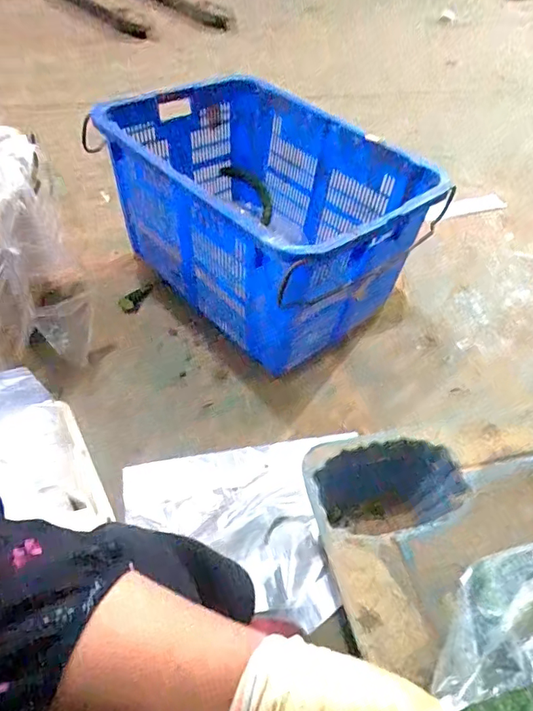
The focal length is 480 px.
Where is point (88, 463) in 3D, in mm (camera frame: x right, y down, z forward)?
(-263, 160, 714)

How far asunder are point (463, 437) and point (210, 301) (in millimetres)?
587

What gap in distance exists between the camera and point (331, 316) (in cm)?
100.5

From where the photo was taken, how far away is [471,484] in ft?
2.453

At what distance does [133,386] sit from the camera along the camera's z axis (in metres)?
1.019

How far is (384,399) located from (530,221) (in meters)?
1.046

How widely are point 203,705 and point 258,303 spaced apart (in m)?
0.803

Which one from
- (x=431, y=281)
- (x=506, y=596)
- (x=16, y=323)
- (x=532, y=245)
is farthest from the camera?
(x=532, y=245)

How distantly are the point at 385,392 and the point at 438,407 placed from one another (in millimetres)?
115

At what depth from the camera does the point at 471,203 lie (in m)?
1.631

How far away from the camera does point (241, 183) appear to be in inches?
56.54

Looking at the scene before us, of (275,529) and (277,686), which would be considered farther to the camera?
(275,529)

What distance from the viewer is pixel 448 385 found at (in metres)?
1.075

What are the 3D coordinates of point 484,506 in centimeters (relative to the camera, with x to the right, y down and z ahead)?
(32.8, 22.7, 72.5)

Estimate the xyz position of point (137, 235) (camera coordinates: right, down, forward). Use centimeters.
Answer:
(-30.0, -27.9, 111.9)

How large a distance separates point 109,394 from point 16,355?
7.50 inches

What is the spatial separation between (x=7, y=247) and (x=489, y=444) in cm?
87.6

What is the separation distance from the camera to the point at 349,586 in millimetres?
634

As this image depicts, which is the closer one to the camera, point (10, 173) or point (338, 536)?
point (338, 536)

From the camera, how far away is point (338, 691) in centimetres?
23.7

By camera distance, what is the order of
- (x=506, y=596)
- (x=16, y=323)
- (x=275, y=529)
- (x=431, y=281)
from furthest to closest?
(x=431, y=281)
(x=16, y=323)
(x=275, y=529)
(x=506, y=596)

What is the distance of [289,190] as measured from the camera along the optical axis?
135.3 centimetres

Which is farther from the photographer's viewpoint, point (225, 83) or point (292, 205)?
point (292, 205)
